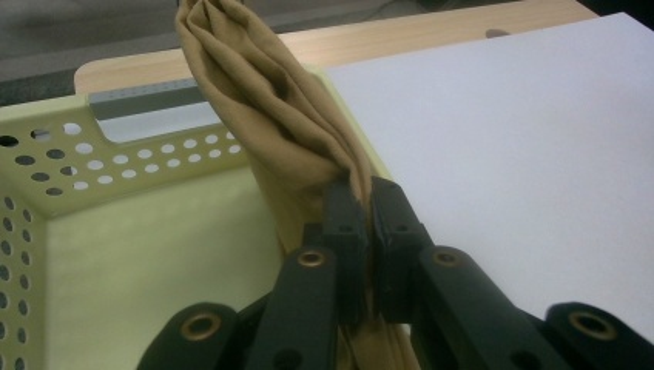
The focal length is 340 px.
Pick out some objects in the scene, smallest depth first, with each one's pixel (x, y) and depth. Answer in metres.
- green plastic basket: [104, 241], 0.224 m
- white board: [528, 154], 0.334 m

